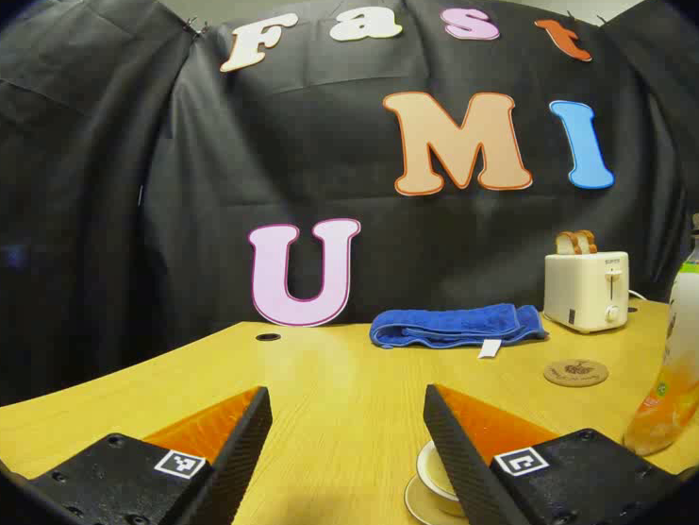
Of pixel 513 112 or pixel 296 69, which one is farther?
pixel 296 69

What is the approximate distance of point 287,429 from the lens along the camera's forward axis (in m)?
0.250

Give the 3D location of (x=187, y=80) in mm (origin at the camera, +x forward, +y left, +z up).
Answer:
(805, 600, 758)

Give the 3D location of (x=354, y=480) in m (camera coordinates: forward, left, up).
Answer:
(0.170, -0.004, -0.184)

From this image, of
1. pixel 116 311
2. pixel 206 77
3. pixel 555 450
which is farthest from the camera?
pixel 206 77

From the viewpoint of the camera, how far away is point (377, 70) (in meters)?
0.703

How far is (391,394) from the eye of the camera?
33.2cm

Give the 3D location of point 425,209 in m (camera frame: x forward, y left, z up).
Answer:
(0.716, -0.188, 0.148)

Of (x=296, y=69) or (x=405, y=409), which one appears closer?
(x=405, y=409)

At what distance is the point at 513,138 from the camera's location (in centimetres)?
64.9

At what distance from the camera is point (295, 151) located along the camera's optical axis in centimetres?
78.7

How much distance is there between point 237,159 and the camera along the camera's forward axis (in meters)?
0.823

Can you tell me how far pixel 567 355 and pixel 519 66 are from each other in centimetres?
90.0

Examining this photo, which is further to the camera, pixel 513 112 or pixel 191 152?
pixel 191 152

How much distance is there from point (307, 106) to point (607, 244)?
0.978 meters

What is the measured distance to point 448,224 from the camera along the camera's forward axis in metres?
0.711

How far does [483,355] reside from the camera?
1.410 feet

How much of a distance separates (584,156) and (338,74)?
767 mm

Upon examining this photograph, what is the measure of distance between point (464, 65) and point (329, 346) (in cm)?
91.8

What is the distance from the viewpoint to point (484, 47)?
0.642m

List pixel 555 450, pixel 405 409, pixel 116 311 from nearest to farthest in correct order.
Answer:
pixel 555 450
pixel 405 409
pixel 116 311

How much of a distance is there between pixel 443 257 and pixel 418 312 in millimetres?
185

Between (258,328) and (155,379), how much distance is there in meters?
0.370
